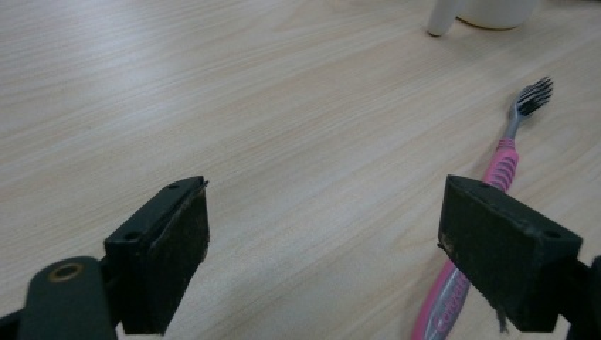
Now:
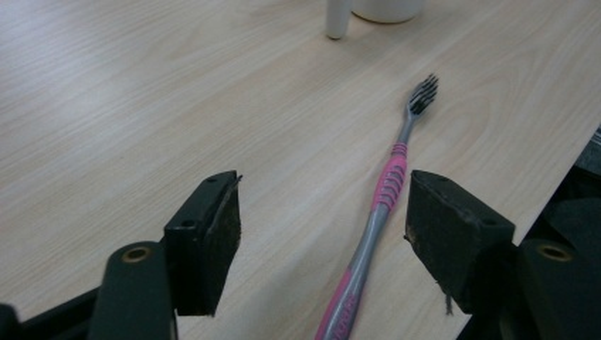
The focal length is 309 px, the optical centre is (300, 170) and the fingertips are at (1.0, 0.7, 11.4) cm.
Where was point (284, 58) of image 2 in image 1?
[383, 46]
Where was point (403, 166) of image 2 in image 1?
[514, 159]
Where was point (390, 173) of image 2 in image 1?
[501, 164]
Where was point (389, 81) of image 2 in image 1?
[490, 82]
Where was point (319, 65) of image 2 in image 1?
[418, 57]
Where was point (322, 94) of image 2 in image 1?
[422, 83]
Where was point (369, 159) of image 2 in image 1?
[472, 150]
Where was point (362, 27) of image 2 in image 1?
[462, 29]
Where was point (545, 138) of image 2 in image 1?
out of view
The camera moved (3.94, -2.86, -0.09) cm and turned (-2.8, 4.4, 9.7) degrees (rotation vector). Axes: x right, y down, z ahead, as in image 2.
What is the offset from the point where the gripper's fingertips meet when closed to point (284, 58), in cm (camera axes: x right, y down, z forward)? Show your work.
Same point in image 1: (383, 46)
Lens distortion: small
Corrected for the turn = (383, 46) rotated by (2.8, -4.4, -9.7) degrees = (336, 20)
Shift in x = 336 - 284 = 52 px
Pixels from centre = 336 - 300 = 36 px
Depth = (focal length · move right - pixels from centre · move ahead) / shift = (309 · 3.94 - 36 · (-0.09)) / 52 = (1217.46 - (-3.24)) / 52 = 1220.7 / 52 = 23.5 cm
Right of the camera = (x - centre x) · depth / focal length = (284 - 300) · 23.5 / 309 = -1.2 cm
Down from the camera = (y - centre y) · depth / focal length = (58 - 170) · 23.5 / 309 = -8.5 cm
Offset = (right, down, depth) - fingertips = (-1.2, -8.5, 23.5) - (1.0, 0.7, 11.4) = (-2.2, -9.2, 12.1) cm
Between the fingers? no
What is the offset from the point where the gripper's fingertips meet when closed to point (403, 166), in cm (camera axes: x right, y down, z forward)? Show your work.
Same point in image 1: (514, 159)
Lens distortion: small
Corrected for the turn = (514, 159) rotated by (2.8, -4.4, -9.7) degrees = (476, 112)
Shift in x = 476 - 403 = 73 px
Pixels from centre = 476 - 300 = 176 px
Depth = (focal length · move right - pixels from centre · move ahead) / shift = (309 · 3.94 - 176 · (-0.09)) / 73 = (1217.46 - (-15.84)) / 73 = 1233.3 / 73 = 16.9 cm
Right of the camera = (x - centre x) · depth / focal length = (403 - 300) · 16.9 / 309 = 5.6 cm
Down from the camera = (y - centre y) · depth / focal length = (166 - 170) · 16.9 / 309 = -0.2 cm
Offset = (right, down, depth) - fingertips = (5.6, -0.2, 16.9) - (1.0, 0.7, 11.4) = (4.6, -0.9, 5.5) cm
Between the fingers? no
